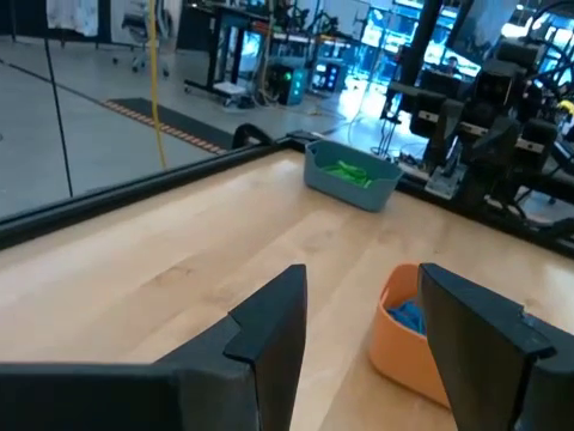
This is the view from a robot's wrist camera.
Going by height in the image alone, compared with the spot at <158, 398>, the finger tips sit higher.
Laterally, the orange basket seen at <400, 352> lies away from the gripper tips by 47 millimeters to the right.
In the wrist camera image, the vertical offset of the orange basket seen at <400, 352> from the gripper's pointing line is 143 millimeters down.
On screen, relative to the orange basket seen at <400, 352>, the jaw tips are higher.
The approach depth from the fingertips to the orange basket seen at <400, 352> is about 149 millimeters.
